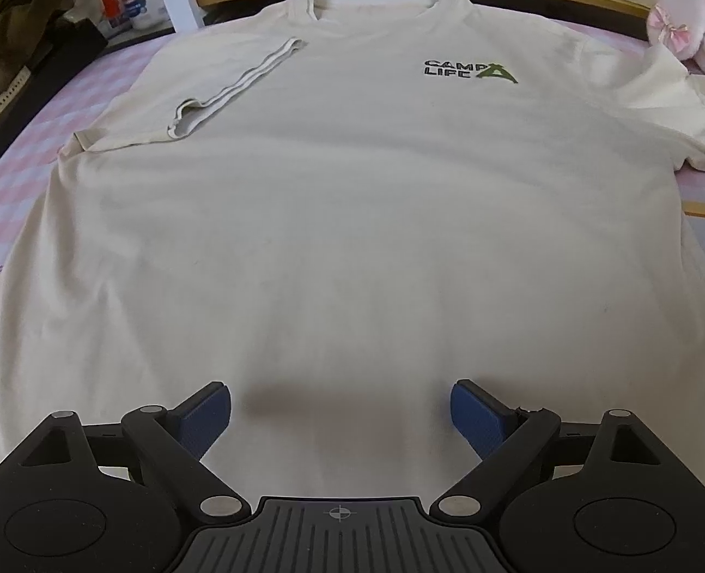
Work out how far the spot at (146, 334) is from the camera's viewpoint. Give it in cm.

It's 19.1 cm away.

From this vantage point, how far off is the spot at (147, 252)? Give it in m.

I'd say 0.221 m.

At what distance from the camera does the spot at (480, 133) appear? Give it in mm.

246 mm.

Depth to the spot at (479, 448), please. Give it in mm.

About 118 mm.

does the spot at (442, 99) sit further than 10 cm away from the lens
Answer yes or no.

yes

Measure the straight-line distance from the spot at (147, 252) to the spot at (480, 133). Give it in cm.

About 22.4 cm apart.

